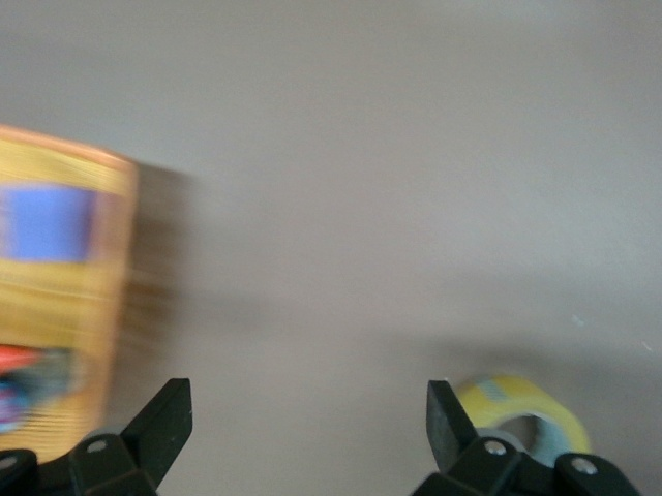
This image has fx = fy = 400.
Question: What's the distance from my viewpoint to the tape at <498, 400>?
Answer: 33.7 cm

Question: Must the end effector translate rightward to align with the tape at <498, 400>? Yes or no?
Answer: yes

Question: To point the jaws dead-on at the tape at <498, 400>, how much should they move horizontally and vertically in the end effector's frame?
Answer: right by 14.8 cm, then down by 7.8 cm

